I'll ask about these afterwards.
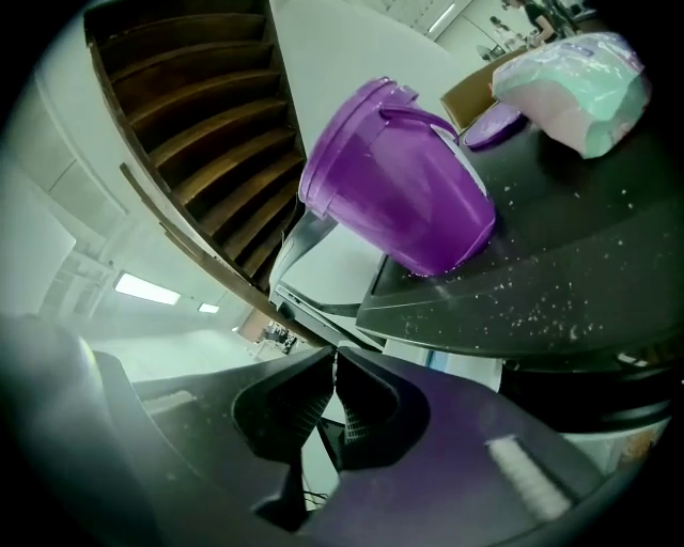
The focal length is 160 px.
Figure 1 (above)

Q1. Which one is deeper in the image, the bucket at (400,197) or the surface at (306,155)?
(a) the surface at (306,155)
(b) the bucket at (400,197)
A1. (a)

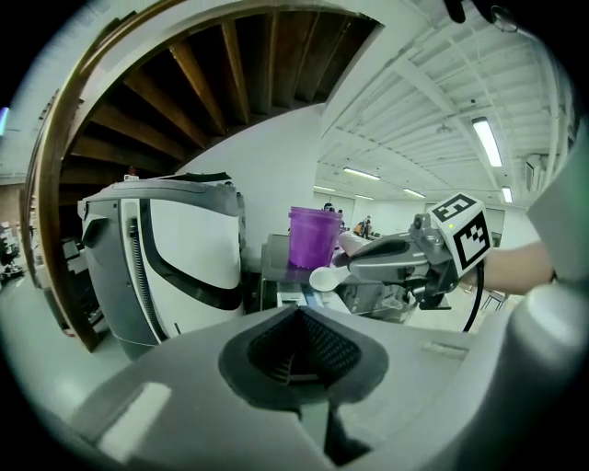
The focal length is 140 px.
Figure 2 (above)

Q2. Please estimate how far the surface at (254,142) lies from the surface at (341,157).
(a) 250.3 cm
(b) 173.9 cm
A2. (a)

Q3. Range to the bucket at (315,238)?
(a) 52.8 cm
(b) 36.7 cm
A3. (b)

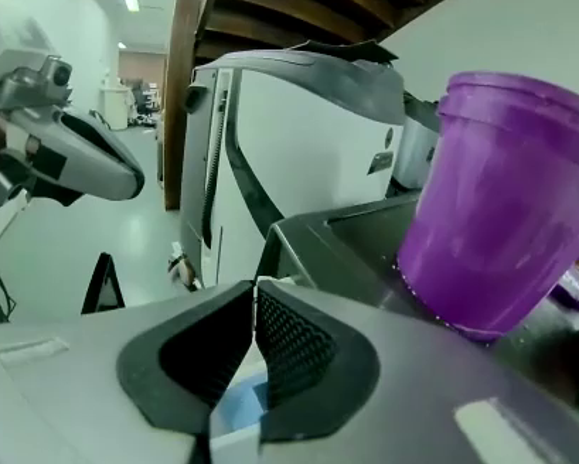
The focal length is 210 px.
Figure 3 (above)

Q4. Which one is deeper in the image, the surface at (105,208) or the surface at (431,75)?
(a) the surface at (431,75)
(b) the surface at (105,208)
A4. (b)

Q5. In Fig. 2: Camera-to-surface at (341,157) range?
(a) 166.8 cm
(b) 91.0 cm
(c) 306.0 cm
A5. (c)

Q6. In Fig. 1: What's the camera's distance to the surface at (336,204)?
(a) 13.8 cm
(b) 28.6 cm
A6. (a)

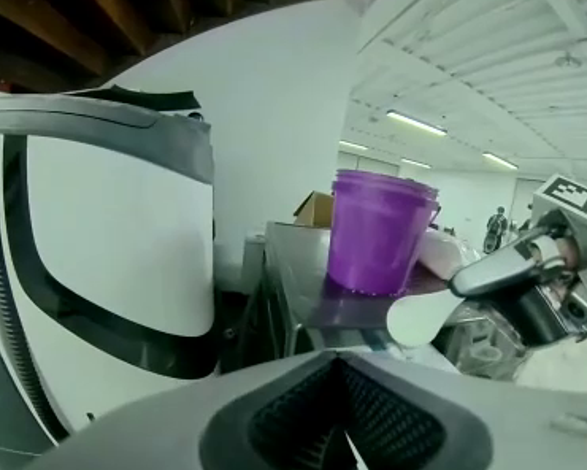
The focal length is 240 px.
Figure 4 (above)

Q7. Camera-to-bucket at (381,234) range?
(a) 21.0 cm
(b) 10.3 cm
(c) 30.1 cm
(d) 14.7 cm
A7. (c)

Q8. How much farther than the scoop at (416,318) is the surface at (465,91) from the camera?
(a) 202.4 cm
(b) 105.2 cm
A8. (a)

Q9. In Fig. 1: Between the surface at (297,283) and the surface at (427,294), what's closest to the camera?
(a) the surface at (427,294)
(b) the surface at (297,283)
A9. (a)

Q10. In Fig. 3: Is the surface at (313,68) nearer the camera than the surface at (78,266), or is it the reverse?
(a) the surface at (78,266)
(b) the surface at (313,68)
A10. (b)

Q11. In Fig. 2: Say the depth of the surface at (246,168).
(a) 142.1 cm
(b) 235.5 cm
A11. (a)

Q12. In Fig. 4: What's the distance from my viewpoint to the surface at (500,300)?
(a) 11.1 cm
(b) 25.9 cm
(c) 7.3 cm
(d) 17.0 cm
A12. (d)

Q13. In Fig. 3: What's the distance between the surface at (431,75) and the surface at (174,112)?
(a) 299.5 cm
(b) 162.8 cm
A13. (b)

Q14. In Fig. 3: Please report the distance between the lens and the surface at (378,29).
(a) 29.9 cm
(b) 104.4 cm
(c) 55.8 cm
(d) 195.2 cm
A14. (b)

